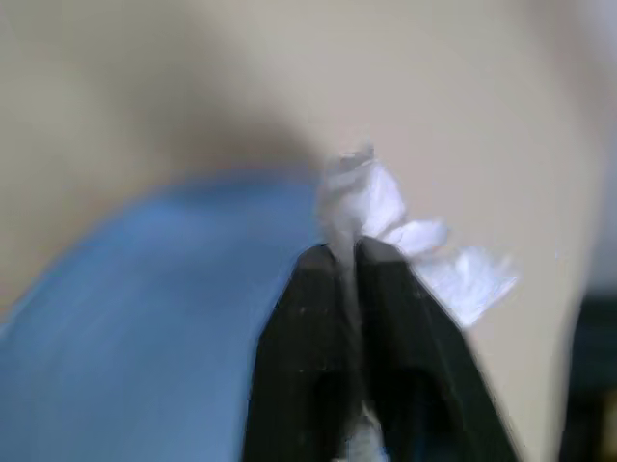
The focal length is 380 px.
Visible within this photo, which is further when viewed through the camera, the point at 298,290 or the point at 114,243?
the point at 114,243

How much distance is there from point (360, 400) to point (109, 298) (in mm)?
93

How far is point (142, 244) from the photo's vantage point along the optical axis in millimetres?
132

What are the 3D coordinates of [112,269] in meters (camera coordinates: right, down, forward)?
(-0.064, 0.013, 0.126)

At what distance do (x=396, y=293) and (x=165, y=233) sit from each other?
96mm

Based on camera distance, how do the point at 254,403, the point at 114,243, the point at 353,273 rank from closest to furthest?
the point at 254,403
the point at 353,273
the point at 114,243

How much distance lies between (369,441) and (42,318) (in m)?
0.104

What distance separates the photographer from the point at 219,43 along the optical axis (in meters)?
0.176

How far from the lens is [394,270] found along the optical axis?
0.240 feet

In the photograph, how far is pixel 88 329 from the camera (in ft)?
0.396

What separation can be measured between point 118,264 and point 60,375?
0.124 feet

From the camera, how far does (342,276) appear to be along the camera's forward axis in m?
0.081

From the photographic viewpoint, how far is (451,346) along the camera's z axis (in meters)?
0.062

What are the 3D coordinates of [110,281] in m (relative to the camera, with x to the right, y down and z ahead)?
(-0.064, 0.017, 0.125)

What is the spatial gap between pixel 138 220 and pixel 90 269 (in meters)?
0.022

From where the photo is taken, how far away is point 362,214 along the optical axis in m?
0.092

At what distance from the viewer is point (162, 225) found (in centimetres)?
13.7

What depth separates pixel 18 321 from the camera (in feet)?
0.374

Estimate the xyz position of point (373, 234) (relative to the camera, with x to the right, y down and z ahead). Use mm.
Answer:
(18, 1, 100)

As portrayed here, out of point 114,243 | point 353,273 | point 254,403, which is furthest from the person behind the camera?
point 114,243

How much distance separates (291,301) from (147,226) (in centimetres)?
8.6

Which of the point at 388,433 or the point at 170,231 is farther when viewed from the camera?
the point at 170,231

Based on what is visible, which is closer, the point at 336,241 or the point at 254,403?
the point at 254,403
